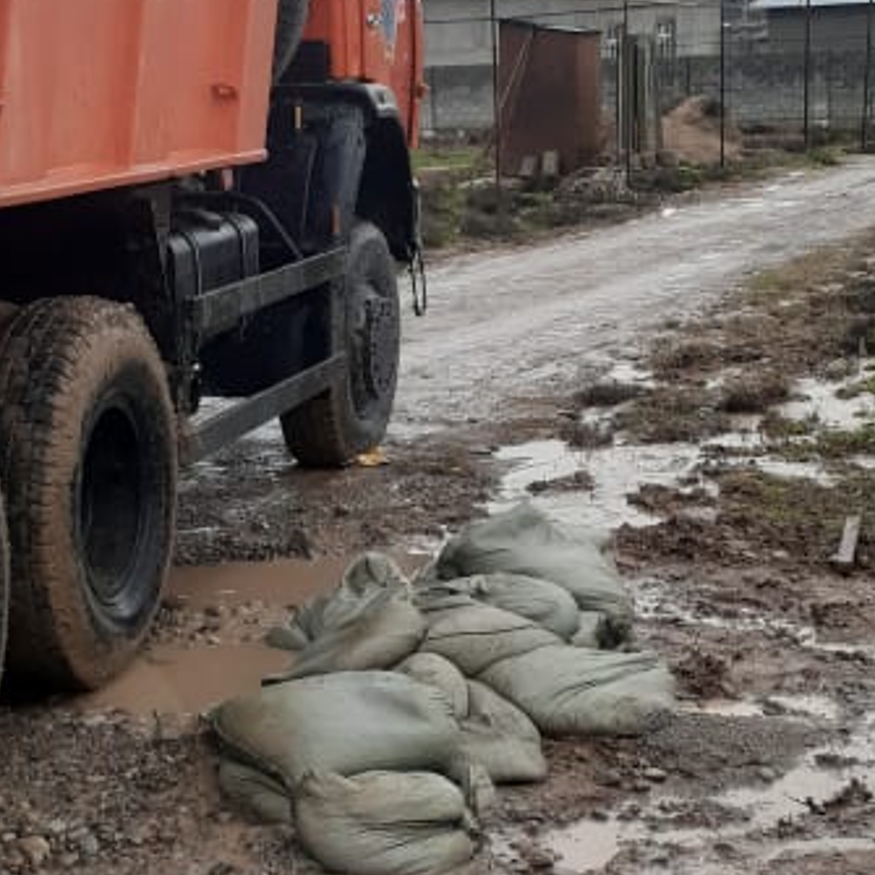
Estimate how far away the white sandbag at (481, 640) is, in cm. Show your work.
Endpoints: (429, 611), (540, 649)
Real size ≈ 31.9 cm
Apparent size = √((540 - 429)² + (649 - 611)²) = 117 px
Focal length ≈ 2150 px
Distance from the camera = focal length · real size / apparent size = 2150 · 31.9 / 117 = 586.2 cm
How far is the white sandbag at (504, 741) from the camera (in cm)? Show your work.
Endpoints: (467, 686), (544, 782)
Real size ≈ 30.8 cm
Apparent size = √((544 - 467)² + (782 - 686)²) = 123 px
Distance from the camera = focal length · real size / apparent size = 2150 · 30.8 / 123 = 538.4 cm
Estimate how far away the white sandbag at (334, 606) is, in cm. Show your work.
Endpoints: (267, 637), (399, 566)
Real size ≈ 42.0 cm
Apparent size = √((399 - 267)² + (637 - 566)²) = 150 px
Distance from the camera = focal length · real size / apparent size = 2150 · 42.0 / 150 = 602.0 cm
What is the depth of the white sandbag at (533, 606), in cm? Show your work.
Endpoints: (472, 578), (579, 629)
Real size ≈ 33.7 cm
Apparent size = √((579 - 472)² + (629 - 578)²) = 119 px
Distance from the camera = focal length · real size / apparent size = 2150 · 33.7 / 119 = 608.9 cm
